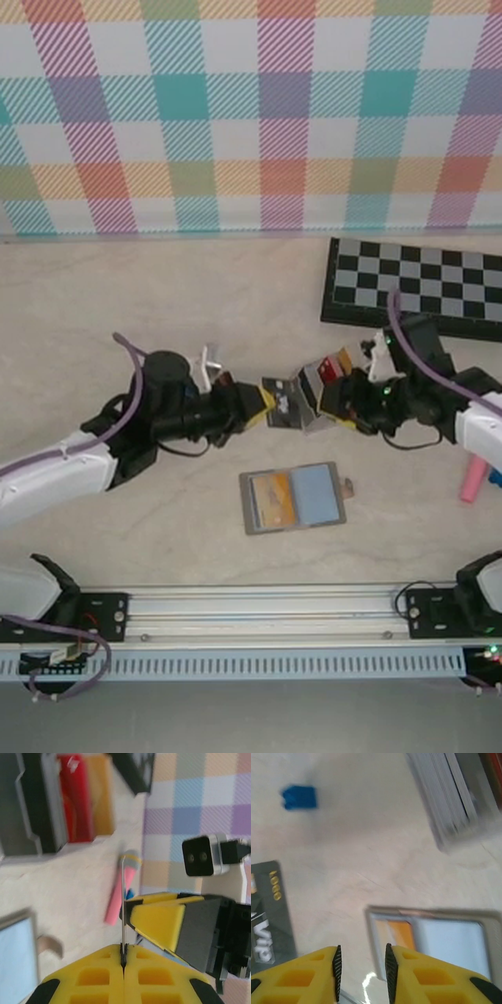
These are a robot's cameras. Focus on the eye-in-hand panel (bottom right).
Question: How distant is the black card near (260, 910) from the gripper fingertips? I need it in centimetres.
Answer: 6.6 cm

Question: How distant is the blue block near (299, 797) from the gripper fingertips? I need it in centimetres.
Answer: 26.7 cm

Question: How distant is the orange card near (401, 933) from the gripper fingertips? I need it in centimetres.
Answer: 16.6 cm

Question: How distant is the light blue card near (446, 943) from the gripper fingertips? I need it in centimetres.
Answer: 15.0 cm

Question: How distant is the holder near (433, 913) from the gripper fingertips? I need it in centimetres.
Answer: 14.3 cm

